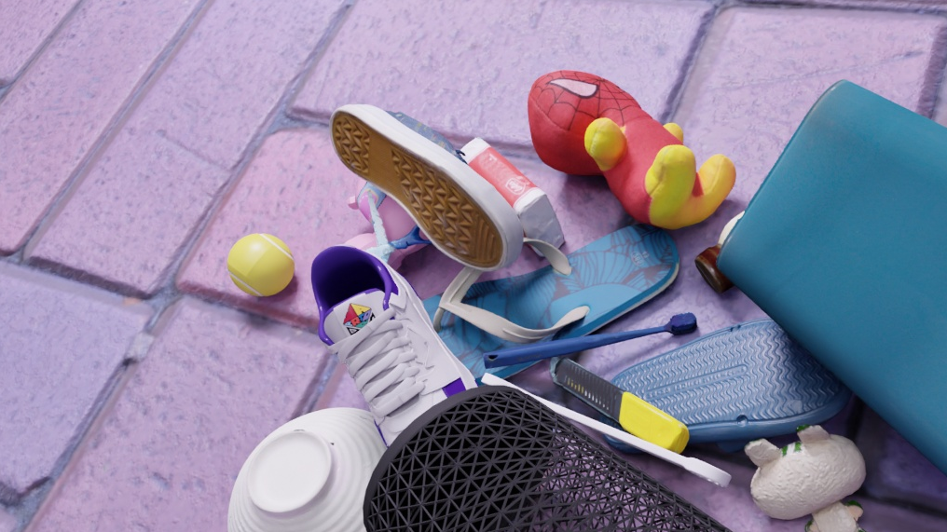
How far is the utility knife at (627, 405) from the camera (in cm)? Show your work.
Edges: (549, 367), (686, 445)
Physical size across the view ≈ 12.9 cm
Size in pixels = √((686 − 549)² + (445 − 367)²) = 158 px
Focal length ≈ 860 px
Distance = focal length × physical size ÷ size in pixels = 860 × 12.9 ÷ 158 = 70.2 cm
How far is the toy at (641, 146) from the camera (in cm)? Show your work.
Edges: (530, 89), (718, 206)
Physical size across the view ≈ 20.8 cm
Size in pixels = √((718 − 530)² + (206 − 89)²) = 221 px
Distance = focal length × physical size ÷ size in pixels = 860 × 20.8 ÷ 221 = 80.9 cm
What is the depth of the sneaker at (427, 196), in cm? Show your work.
Edges: (342, 106), (514, 261)
Physical size across the view ≈ 21.2 cm
Size in pixels = √((514 − 342)² + (261 − 106)²) = 232 px
Distance = focal length × physical size ÷ size in pixels = 860 × 21.2 ÷ 232 = 78.6 cm
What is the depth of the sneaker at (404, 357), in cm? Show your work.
Edges: (323, 250), (430, 408)
Physical size across the view ≈ 16.0 cm
Size in pixels = √((430 − 323)² + (408 − 250)²) = 191 px
Distance = focal length × physical size ÷ size in pixels = 860 × 16.0 ÷ 191 = 72.0 cm
